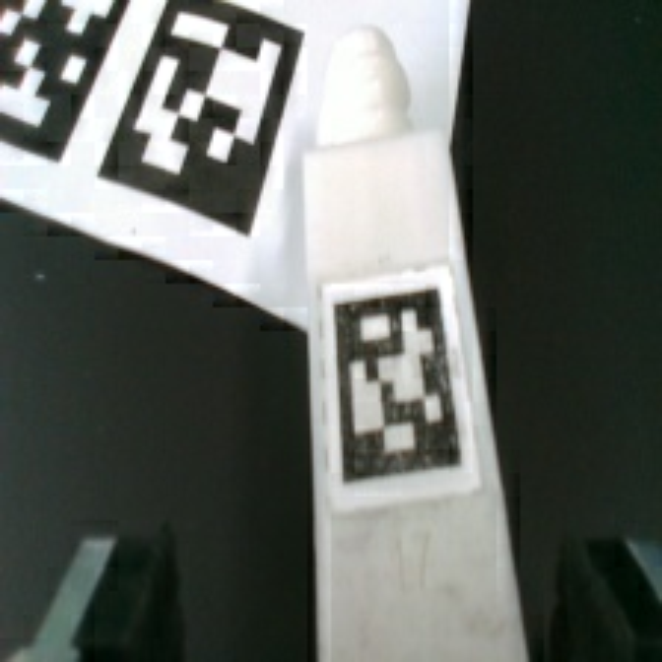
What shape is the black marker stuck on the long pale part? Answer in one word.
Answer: Rectangular
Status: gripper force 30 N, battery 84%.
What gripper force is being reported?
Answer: 30 N
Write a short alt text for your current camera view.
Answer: A long pale part with a ridged, rounded tip and a black-and-white marker lies on a dark surface.
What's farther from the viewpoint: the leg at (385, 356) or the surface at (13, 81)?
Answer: The surface at (13, 81)
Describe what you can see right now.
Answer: You can see a long off-white piece with a threaded-looking end and a printed marker on it, lying over a dark surface beside a white sheet with larger markers, with parts of the gripper at the bottom corners.
